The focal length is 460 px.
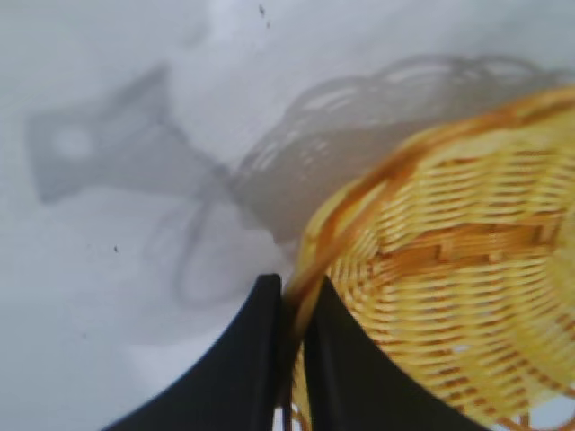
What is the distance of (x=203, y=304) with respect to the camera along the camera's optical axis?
0.543 feet

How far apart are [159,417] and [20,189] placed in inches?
3.93

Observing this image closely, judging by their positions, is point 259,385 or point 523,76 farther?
point 523,76

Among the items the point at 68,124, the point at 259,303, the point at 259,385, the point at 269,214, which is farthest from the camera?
the point at 269,214

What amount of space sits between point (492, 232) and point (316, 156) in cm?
6.4

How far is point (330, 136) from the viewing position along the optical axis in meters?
0.154

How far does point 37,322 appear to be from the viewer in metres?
0.151

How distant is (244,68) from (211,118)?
1.8cm

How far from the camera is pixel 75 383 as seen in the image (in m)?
0.163

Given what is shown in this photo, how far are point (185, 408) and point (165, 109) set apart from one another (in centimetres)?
9.4

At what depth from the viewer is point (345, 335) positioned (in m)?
0.089

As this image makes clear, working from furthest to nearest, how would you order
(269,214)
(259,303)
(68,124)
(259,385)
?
(269,214), (68,124), (259,303), (259,385)

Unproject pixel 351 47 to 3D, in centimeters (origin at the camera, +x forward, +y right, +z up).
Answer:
(14.4, 1.8, 4.9)

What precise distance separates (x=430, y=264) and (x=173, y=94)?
0.319ft

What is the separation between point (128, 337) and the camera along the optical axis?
0.162 metres

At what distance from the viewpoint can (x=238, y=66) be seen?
0.138 metres

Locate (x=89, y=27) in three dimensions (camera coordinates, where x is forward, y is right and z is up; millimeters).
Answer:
(124, -54, 47)

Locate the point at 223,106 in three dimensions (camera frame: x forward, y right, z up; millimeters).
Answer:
(141, -21, 30)

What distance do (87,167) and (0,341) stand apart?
66mm

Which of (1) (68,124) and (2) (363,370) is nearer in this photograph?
(2) (363,370)

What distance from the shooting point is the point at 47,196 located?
137 mm

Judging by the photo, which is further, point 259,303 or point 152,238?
point 152,238

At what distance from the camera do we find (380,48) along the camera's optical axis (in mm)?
147
